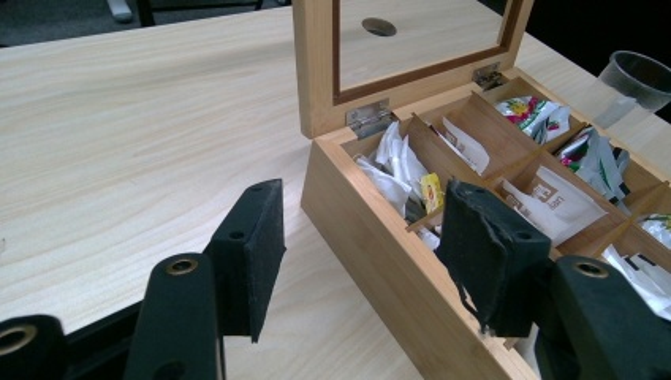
<question>Someone behind the camera is looking at the cup. Which way should they turn their head to see the hinge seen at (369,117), right or left?</question>
<answer>Left.</answer>
<question>Under the convention that brightness falls off with distance from the lens in a depth image, which object shows up more dimly, the hinge or the lid?</question>
<answer>The lid.</answer>
<question>Project the centers of the hinge and the cup onto the image's horizontal axis. Which end of the resulting interval, left or right, comes from the cup?</question>
<answer>Right.</answer>
<question>If the hinge were put where the lid is and the lid where the hinge is, would the lid be moving away from the camera?</question>
<answer>No.</answer>
